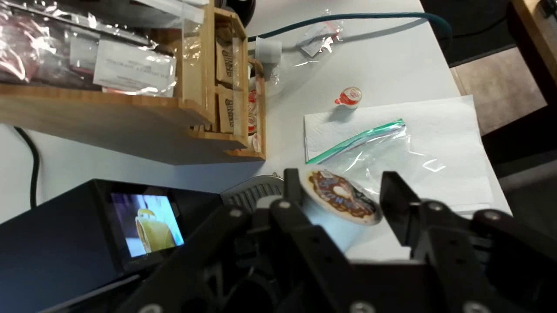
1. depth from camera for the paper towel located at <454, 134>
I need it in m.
0.525
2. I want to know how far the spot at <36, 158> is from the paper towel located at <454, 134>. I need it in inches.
30.9
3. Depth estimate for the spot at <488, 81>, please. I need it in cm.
132.6
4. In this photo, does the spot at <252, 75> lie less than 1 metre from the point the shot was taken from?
yes
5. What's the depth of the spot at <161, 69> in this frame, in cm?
29.9
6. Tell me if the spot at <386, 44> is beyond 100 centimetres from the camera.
no
